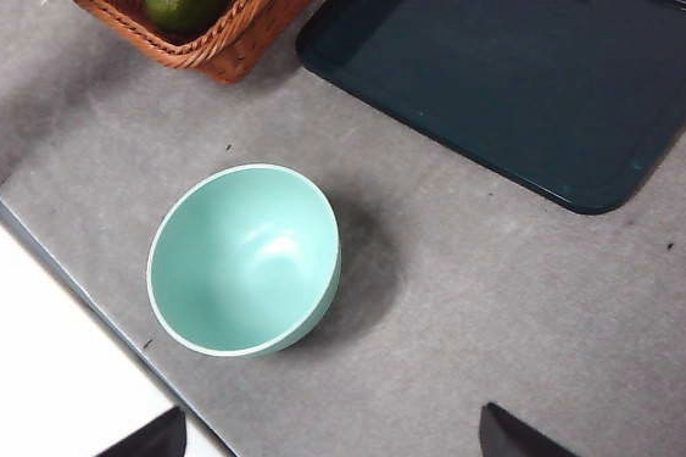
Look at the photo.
### Looking at the image, is the teal bowl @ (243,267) situated on the gripper's left or right?
left

### In gripper-forward terms, how far away is the teal bowl from the tips?
roughly 25.1 cm

